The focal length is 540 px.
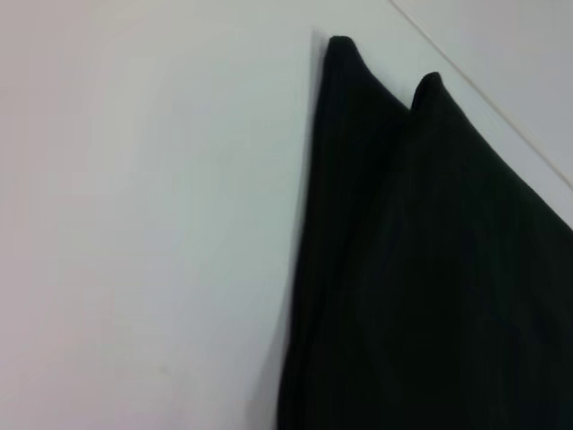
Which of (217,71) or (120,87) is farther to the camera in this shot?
(217,71)

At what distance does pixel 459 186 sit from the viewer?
1.062ft

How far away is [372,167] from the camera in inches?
10.63

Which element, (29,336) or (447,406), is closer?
(29,336)

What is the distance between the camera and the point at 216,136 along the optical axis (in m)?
0.214

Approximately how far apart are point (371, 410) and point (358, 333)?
0.030 m

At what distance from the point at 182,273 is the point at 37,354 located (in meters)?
0.053

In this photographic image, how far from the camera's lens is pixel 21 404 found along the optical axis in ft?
0.461

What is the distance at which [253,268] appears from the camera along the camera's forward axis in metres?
0.207

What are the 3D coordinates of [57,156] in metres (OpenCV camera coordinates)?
(-0.067, -0.019, 0.166)

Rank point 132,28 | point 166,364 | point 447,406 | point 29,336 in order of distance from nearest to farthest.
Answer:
point 29,336 < point 166,364 < point 132,28 < point 447,406

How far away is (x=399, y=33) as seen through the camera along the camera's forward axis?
0.346 m

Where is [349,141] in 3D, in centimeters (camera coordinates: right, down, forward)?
(3.3, -3.7, 26.4)

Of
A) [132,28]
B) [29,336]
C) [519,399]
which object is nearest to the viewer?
[29,336]

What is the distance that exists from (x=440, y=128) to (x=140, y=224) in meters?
0.210

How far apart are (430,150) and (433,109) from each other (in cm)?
3.2

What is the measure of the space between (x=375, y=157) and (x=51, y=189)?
16.2 centimetres

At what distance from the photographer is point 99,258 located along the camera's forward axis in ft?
0.545

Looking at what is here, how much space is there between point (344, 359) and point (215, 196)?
3.22 inches

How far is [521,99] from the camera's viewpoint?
0.466 m

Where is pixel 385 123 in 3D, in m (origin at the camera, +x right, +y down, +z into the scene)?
(0.056, -0.051, 0.290)

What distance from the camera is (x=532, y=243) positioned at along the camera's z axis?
368 millimetres

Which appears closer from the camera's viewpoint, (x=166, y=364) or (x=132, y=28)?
(x=166, y=364)
